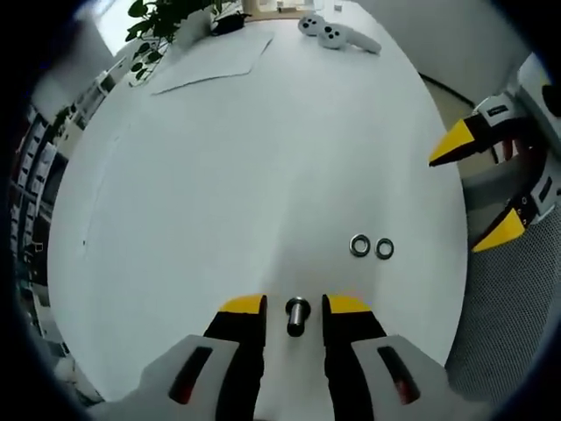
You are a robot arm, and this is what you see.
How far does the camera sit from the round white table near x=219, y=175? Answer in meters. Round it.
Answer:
0.18 meters
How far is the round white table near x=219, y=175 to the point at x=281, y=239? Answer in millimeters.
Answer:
95 millimeters
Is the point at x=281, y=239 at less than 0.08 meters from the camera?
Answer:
no
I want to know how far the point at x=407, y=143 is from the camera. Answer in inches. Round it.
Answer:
7 inches
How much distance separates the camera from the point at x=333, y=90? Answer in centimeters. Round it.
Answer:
21 centimeters
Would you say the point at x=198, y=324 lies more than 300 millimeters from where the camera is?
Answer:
no
